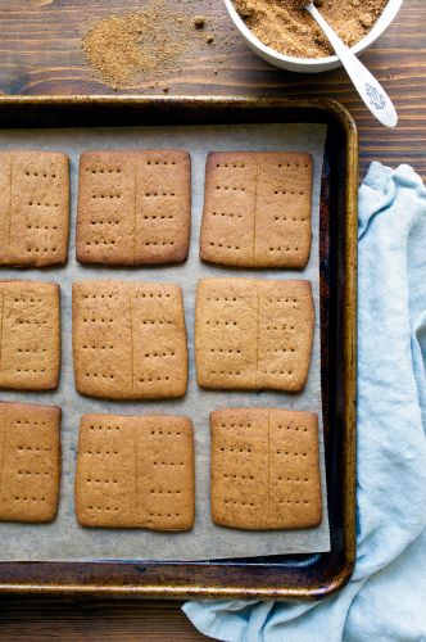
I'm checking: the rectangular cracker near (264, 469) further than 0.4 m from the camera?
yes
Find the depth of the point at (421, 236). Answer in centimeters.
Approximately 68.8 cm.
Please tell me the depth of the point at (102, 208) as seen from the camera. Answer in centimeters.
The point at (102, 208) sits about 68.5 cm away.
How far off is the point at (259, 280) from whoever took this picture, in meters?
0.685 m, roughly.
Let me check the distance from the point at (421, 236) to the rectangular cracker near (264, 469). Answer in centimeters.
18.6 cm or so.
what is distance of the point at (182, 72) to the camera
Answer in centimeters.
Approximately 69.0 cm.
